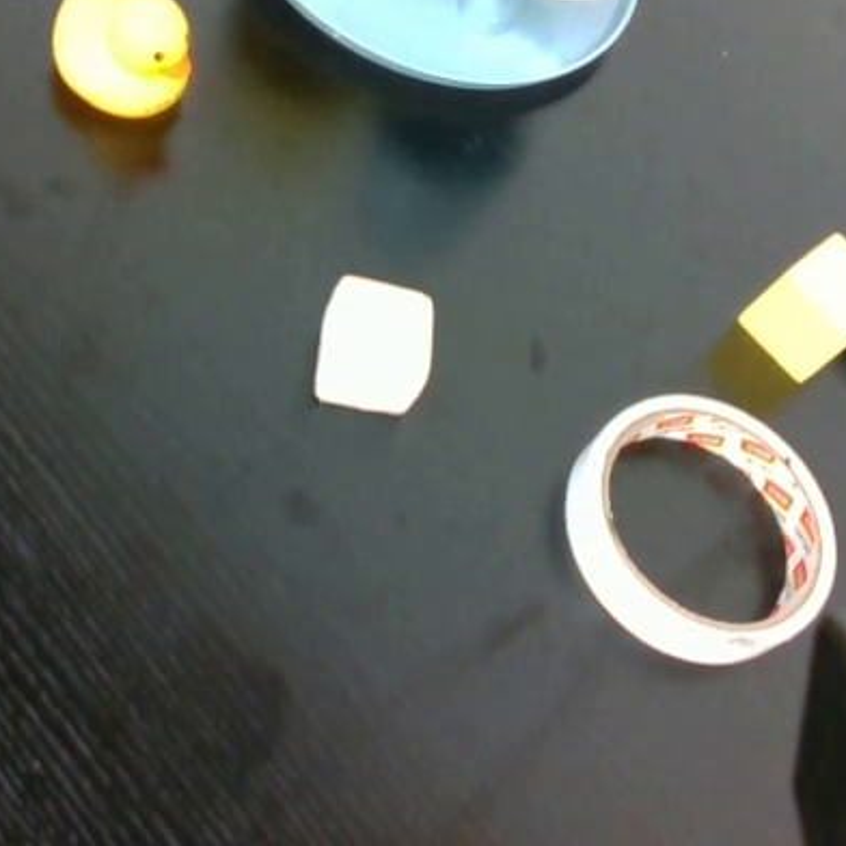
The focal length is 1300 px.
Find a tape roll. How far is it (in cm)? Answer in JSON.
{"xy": [702, 424], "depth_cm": 48.0}
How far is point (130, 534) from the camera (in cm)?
41.7
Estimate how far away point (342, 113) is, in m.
0.533
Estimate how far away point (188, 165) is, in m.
0.497
